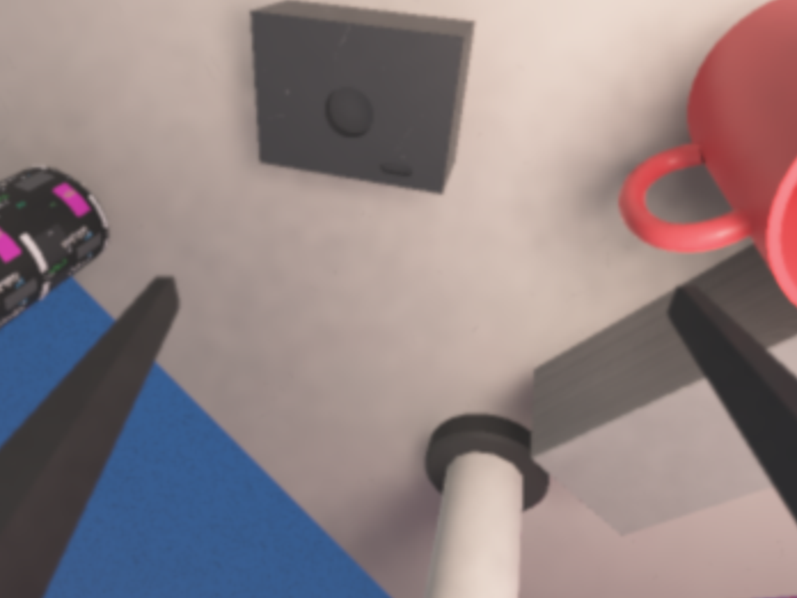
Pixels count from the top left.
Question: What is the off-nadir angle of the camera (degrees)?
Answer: 38

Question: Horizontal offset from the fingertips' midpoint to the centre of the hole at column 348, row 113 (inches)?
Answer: 2.5

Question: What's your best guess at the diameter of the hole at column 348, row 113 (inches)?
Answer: 0.9

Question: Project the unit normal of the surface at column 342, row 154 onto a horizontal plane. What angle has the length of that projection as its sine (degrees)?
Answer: 0

